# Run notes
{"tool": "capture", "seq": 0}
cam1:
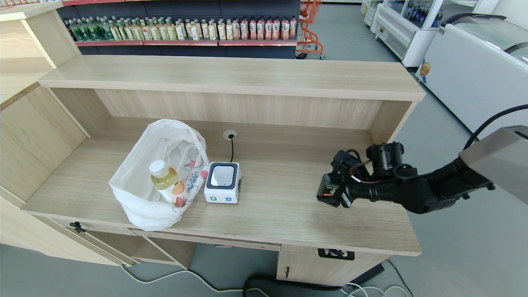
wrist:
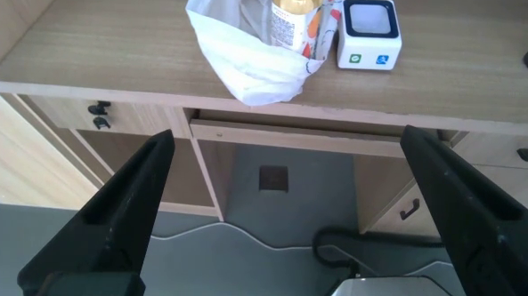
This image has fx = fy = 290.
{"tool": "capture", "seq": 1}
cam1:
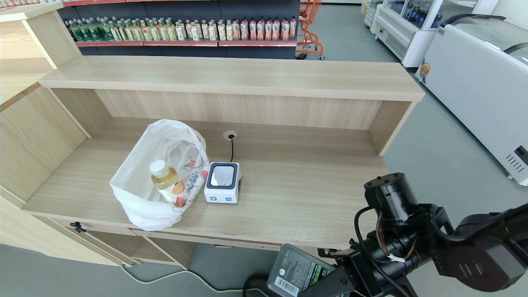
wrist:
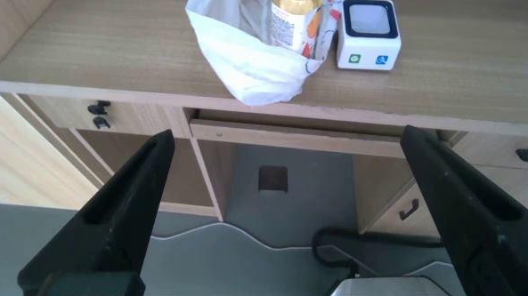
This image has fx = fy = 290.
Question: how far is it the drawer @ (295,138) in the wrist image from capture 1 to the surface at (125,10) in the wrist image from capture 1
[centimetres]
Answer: 43.1 cm

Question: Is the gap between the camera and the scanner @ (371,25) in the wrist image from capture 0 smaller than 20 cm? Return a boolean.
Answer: false

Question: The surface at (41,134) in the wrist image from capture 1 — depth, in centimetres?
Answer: 60.4 cm

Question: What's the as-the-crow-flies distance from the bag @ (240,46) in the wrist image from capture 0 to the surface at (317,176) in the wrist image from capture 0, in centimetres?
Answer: 84.8 cm

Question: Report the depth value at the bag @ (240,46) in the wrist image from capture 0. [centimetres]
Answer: 40.0 cm

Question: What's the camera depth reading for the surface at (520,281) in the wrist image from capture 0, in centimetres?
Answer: 7.0 cm

